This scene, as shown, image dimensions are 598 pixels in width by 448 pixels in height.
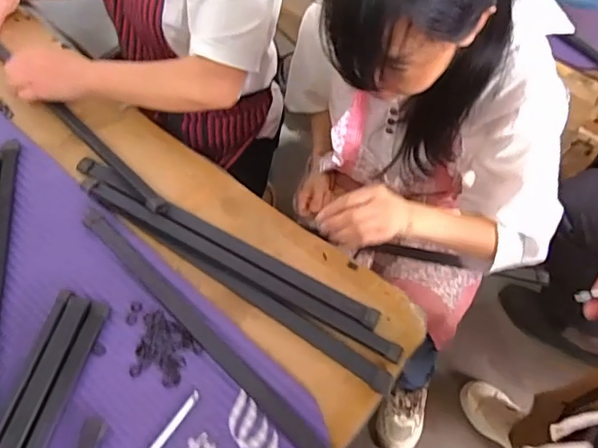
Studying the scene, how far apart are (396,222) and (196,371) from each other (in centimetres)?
29.1

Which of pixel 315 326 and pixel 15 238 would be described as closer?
pixel 315 326

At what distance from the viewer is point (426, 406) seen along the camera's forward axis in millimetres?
1155

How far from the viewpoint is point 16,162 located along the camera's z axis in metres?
0.671

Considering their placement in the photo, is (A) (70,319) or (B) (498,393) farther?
(B) (498,393)

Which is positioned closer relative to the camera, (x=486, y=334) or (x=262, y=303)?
(x=262, y=303)

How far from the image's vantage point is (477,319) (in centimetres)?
130.8

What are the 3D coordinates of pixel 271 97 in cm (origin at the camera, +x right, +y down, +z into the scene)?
(-5.5, -24.6, 97.0)

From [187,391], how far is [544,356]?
1008mm

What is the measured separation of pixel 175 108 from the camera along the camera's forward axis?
0.720 m

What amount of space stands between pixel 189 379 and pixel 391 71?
0.397 metres

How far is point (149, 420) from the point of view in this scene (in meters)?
0.530

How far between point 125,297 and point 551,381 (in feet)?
3.406

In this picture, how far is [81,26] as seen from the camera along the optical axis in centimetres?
135.7

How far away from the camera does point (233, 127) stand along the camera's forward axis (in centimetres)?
97.5

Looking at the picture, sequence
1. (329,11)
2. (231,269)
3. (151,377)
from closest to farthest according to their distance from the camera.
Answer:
1. (329,11)
2. (151,377)
3. (231,269)

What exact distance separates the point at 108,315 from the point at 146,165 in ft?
0.713

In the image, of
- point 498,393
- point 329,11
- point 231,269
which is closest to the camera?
point 329,11

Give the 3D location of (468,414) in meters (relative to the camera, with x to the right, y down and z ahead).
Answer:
(0.387, 0.437, 1.159)

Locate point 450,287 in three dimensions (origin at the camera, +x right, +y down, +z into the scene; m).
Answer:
(0.248, 0.104, 0.834)

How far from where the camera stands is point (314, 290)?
0.604 m

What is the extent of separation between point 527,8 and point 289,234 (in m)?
0.402

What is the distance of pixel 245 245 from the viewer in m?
0.632
